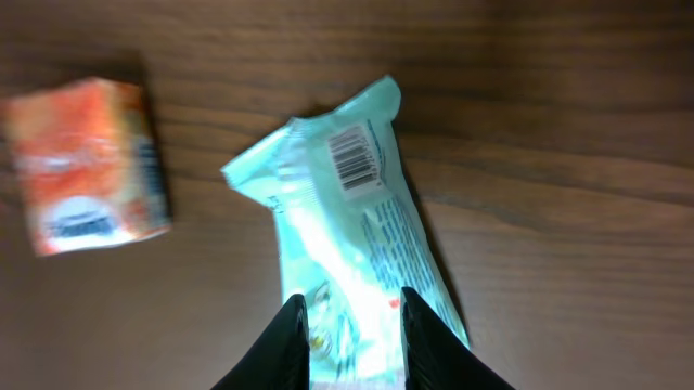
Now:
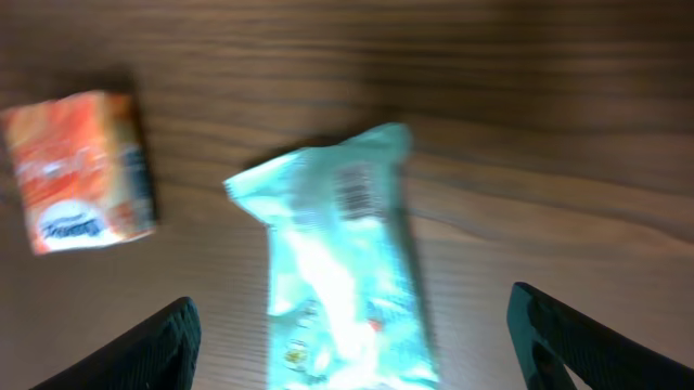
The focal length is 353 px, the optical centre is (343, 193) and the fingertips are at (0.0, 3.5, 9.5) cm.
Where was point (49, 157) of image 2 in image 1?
[55, 150]
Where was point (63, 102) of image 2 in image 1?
[69, 89]
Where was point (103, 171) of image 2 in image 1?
[114, 165]
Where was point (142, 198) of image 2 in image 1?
[156, 194]
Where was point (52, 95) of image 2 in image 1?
[58, 84]
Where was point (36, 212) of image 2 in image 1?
[40, 210]
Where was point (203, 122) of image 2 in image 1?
[219, 111]
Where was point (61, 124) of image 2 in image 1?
[67, 113]
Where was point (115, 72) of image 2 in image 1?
[125, 58]
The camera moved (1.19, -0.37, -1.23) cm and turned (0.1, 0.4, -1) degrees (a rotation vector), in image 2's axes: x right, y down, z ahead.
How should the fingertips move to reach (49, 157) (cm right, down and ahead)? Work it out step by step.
In image 1: (55, 150)
Lens distortion: small
With the camera's turn undone = (55, 150) rotated by (-0.1, -0.4, 1) degrees = (52, 145)
Parallax in y = 145 - 157 = -12 px
Pixels from centre = 145 - 193 = -48 px
Depth = (focal length · move down - pixels from centre · move ahead) / parallax = (353 · (-0.37) - (-48) · (-1.23)) / (-12) = (-130.61 - 59.04) / (-12) = -189.65 / (-12) = 15.8 cm
Right of the camera ≈ -13.4 cm
Down from the camera ≈ -1.6 cm
From the fingertips = (right, down, depth) - fingertips = (-13.4, -1.6, 15.8) - (0.0, 3.5, 9.5) = (-13.4, -5.1, 6.3) cm
Between the fingers? no
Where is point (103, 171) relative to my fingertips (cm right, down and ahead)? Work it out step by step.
In image 1: (114, 165)
Lens distortion: small
With the camera's turn undone = (114, 165) rotated by (-0.1, -0.4, 1) degrees = (111, 161)
Parallax in y = 161 - 171 = -10 px
Pixels from centre = 161 - 193 = -32 px
Depth = (focal length · move down - pixels from centre · move ahead) / parallax = (353 · (-0.37) - (-32) · (-1.23)) / (-10) = (-130.61 - 39.36) / (-10) = -169.97 / (-10) = 17.0 cm
Right of the camera = (x - centre x) · depth / focal length = (103 - 343) · 17.0 / 353 = -11.6 cm
Down from the camera = (y - centre y) · depth / focal length = (171 - 193) · 17.0 / 353 = -1.1 cm
From the fingertips = (right, down, depth) - fingertips = (-11.6, -1.1, 17.0) - (0.0, 3.5, 9.5) = (-11.6, -4.6, 7.5) cm
Between the fingers? no
